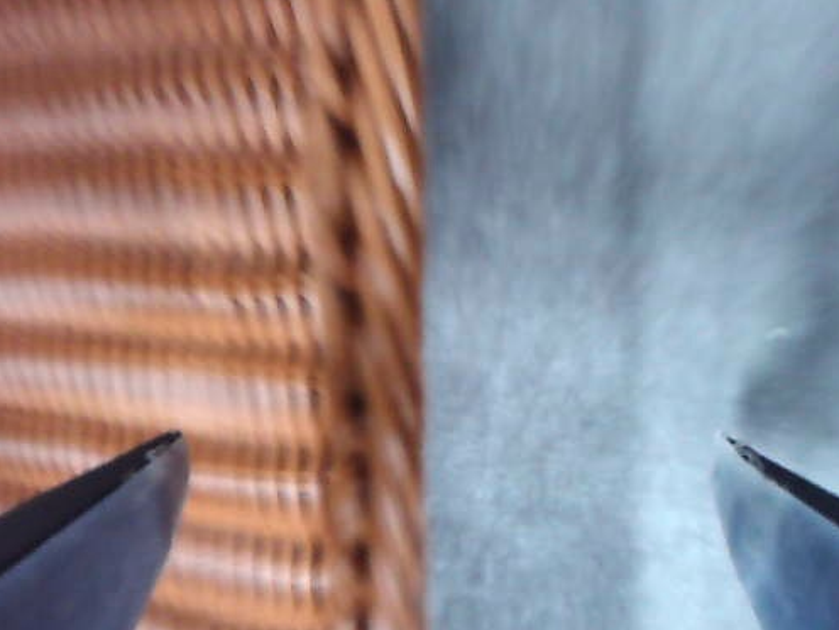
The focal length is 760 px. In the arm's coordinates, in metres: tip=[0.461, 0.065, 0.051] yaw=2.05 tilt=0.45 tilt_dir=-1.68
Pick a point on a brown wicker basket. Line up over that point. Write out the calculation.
Brown wicker basket: pixel (169, 171)
Where the gripper would land: (513, 416)
Gap right in the image ≈ -0.074 m
Gap up in the image ≈ 0.050 m
Image right, in the arm's axes = (cos(yaw), sin(yaw)) = (cos(2.05), sin(2.05)) = (-0.461, 0.887)
Image up, in the arm's axes = (-sin(yaw), cos(yaw)) = (-0.887, -0.461)
Move = gap right * image right + gap up * image up = -0.074 * (-0.461, 0.887) + 0.050 * (-0.887, -0.461) = (-0.010, -0.089) m
New position = tip + move = (0.461, 0.065) + (-0.010, -0.089) = (0.451, -0.024) m
Distance to move = sqrt((-0.010)^2 + (-0.089)^2) = 0.090 m
Lined up to begin with (within 0.02 m)? 0.090 >= 0.02, so no
